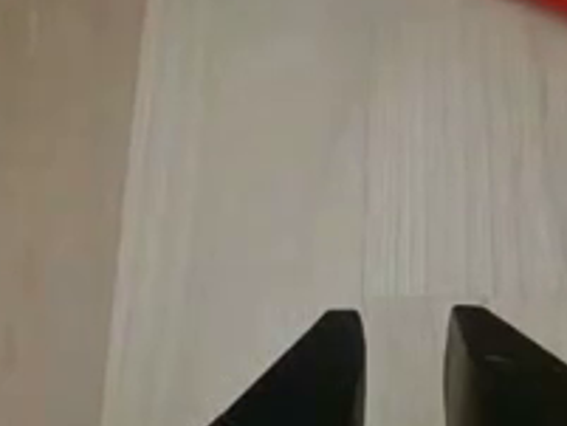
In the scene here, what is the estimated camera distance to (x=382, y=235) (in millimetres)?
166

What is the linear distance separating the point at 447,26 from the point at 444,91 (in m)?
0.013

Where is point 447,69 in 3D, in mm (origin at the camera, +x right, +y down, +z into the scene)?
(31, -27, 172)

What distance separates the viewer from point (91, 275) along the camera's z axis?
0.574ft

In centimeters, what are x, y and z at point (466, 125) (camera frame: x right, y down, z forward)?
(3.4, -1.6, 16.8)

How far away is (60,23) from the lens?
0.192 m

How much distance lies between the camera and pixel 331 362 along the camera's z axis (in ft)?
0.285

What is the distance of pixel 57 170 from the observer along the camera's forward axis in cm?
18.3

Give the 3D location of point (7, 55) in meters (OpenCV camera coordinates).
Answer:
(-0.057, -0.033, 0.192)

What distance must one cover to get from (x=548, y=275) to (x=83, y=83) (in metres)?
0.099

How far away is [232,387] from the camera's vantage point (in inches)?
6.44

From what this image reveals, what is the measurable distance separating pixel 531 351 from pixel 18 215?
0.120 meters

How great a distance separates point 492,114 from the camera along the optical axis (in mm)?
167

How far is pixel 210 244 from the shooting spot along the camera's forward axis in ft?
0.564

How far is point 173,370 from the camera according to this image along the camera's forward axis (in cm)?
16.7
